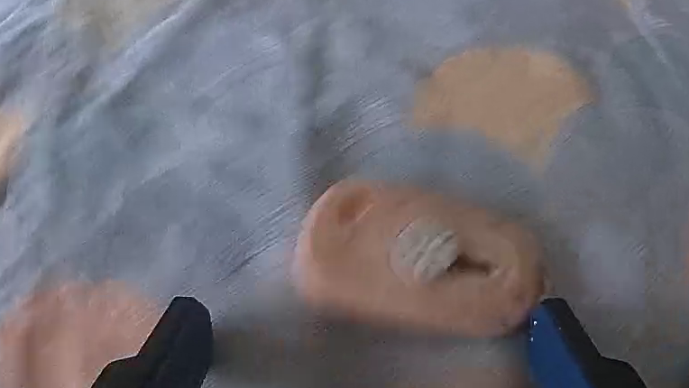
In the real world, how long is the small pink oblong case? Use a full sentence.
At full length, the small pink oblong case measures close to 5.7 centimetres.
Which has the larger distance to the camera, the small pink oblong case or the patterned cloth? Use a full sentence.
Seen from the camera, of the small pink oblong case and the patterned cloth the further one is the patterned cloth.
